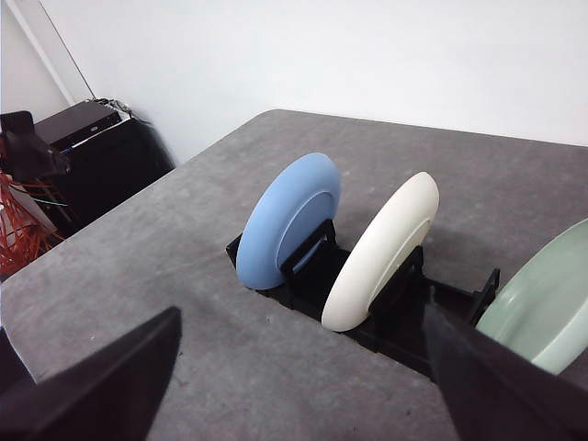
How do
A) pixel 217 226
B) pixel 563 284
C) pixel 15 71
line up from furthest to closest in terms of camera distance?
pixel 15 71
pixel 217 226
pixel 563 284

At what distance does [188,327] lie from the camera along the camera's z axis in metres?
0.586

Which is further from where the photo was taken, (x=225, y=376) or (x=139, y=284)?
(x=139, y=284)

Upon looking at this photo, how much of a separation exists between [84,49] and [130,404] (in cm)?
207.6

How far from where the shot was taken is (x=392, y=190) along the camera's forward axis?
0.709m

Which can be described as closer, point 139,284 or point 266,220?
point 266,220

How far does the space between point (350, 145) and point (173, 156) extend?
3.891 ft

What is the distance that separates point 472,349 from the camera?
96 millimetres

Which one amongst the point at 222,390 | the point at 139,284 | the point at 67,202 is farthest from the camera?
the point at 67,202

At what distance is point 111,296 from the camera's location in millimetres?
688

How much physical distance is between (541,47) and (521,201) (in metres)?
0.237

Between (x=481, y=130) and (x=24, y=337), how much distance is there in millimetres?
859

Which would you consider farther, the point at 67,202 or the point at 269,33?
the point at 67,202

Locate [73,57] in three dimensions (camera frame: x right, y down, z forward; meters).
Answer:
(-1.061, -0.754, 1.942)

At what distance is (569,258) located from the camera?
1.336ft

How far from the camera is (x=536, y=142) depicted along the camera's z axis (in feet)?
2.313

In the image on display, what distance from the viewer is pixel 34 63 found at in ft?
7.131

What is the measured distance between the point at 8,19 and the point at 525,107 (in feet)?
7.873

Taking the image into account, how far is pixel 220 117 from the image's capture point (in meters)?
1.370

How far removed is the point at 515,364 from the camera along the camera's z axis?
0.290ft

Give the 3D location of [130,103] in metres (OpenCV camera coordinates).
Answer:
(-0.740, -0.502, 1.807)

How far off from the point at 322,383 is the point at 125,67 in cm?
157.2

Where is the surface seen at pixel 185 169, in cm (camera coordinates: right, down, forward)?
(-27.9, -11.9, 99.3)
